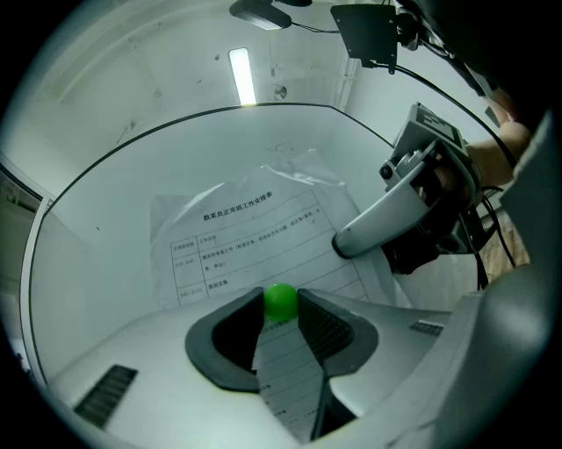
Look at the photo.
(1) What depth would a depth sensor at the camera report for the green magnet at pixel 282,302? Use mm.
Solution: 95 mm
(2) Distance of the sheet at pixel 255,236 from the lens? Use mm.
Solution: 120 mm
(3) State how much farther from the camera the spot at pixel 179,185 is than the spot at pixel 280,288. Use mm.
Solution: 39 mm
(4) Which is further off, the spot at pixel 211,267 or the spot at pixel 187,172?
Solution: The spot at pixel 187,172
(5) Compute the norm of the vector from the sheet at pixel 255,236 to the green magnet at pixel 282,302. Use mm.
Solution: 61 mm
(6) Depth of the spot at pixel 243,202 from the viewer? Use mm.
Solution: 134 mm
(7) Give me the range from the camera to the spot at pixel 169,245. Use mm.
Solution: 103 mm
